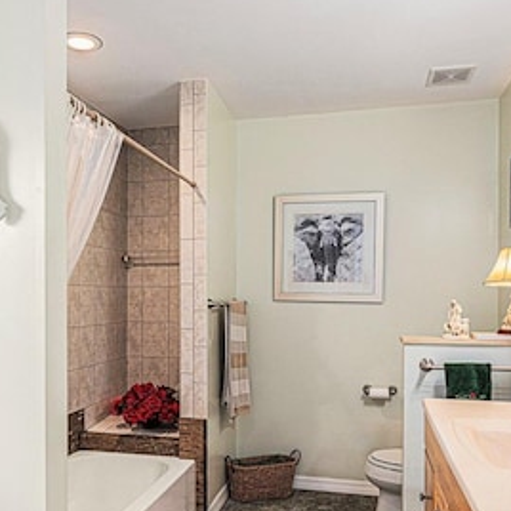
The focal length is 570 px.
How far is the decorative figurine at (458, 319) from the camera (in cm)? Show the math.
Edges: (454, 298), (454, 338)
Real size ≈ 19.0 cm
Size in pixels = 338 − 298 = 40 px
Distance from the camera = focal length × real size ÷ size in pixels = 570 × 19.0 ÷ 40 = 270.8 cm
